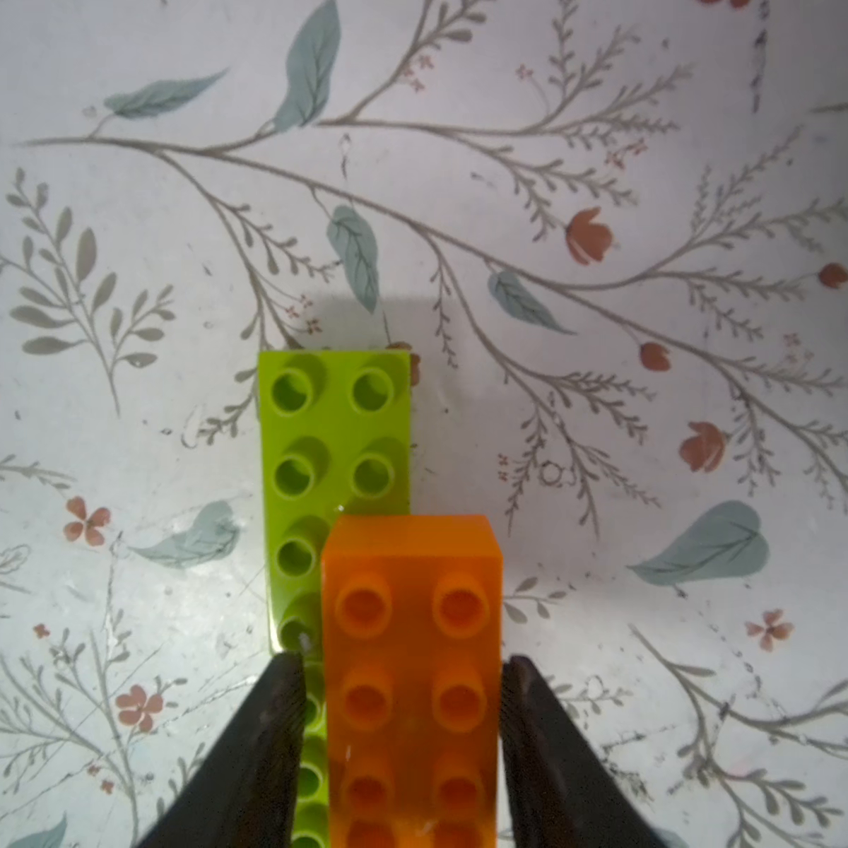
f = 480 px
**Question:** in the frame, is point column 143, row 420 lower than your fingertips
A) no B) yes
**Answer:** A

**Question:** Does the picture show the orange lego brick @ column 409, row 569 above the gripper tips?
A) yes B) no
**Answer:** A

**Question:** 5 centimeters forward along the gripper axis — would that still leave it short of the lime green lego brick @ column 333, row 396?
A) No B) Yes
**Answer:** A

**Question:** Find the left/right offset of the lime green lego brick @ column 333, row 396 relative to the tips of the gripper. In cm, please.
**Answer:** left by 1.5 centimeters

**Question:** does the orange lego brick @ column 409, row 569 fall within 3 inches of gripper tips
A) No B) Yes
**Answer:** B

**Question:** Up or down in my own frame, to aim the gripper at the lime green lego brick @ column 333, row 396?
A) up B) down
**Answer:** A

